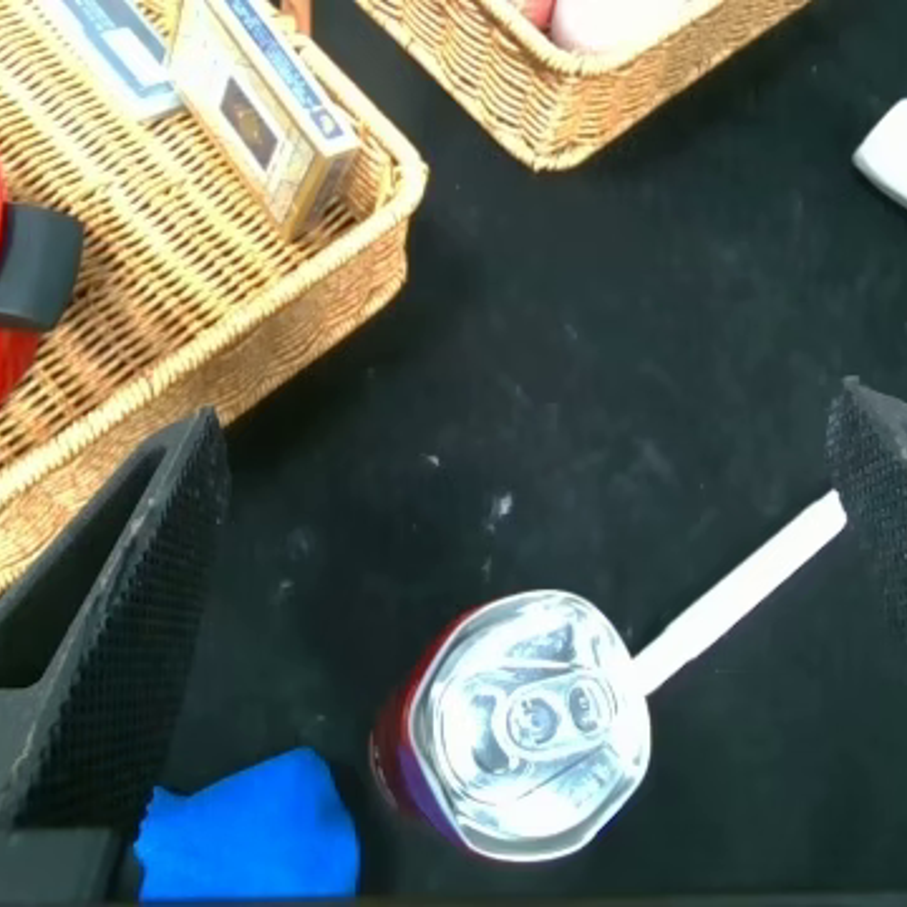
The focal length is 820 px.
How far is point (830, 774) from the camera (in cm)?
32.6
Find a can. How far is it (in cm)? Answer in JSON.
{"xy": [512, 726], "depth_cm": 16.9}
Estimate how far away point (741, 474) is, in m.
0.37
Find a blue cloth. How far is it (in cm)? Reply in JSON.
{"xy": [255, 840], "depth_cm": 24.5}
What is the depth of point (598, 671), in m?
0.18
